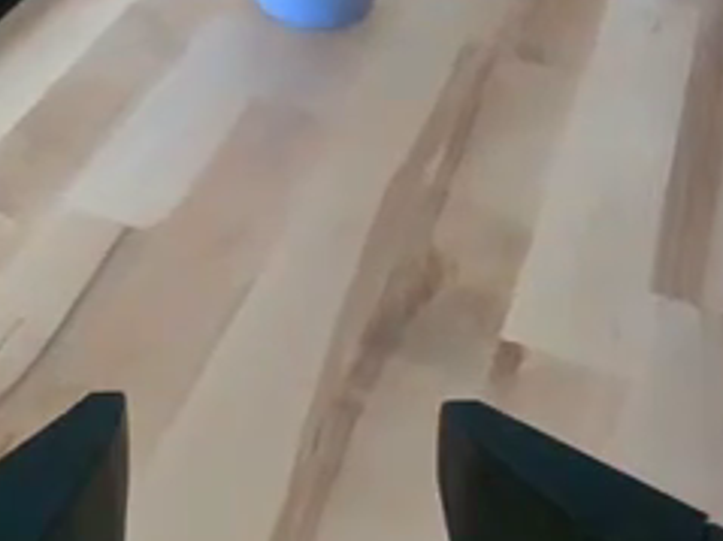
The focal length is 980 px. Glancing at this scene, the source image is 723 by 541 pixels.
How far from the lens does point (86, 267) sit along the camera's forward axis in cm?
35.4

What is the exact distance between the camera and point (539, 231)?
0.39 m

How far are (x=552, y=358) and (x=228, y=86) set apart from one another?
19.2cm

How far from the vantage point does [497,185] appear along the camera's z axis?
409mm

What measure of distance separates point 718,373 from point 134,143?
0.24 metres

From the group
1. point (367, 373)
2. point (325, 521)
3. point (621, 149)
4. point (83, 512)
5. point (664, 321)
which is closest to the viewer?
point (83, 512)

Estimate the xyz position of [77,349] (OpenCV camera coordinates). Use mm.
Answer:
(-98, 27, 328)

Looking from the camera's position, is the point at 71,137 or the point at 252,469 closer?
the point at 252,469

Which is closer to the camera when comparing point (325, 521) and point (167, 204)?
point (325, 521)

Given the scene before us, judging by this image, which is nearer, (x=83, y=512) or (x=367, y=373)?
(x=83, y=512)

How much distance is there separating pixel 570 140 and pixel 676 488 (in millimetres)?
168

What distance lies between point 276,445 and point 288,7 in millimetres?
245

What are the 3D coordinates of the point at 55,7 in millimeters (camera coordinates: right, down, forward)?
(-153, -132, 473)

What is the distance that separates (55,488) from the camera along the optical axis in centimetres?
7.8

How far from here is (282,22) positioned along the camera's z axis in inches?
18.89

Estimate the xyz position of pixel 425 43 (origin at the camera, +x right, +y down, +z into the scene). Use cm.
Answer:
(2.8, -10.8, 47.7)

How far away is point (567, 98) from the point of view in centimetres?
45.5

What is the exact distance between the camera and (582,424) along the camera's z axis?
1.086 ft

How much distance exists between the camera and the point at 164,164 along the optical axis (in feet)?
1.31

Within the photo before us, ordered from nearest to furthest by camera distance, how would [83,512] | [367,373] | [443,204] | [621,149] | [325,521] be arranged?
[83,512] < [325,521] < [367,373] < [443,204] < [621,149]

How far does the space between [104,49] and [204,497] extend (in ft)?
0.81

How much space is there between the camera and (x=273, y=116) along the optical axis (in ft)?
1.40

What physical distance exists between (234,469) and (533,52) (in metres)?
0.27
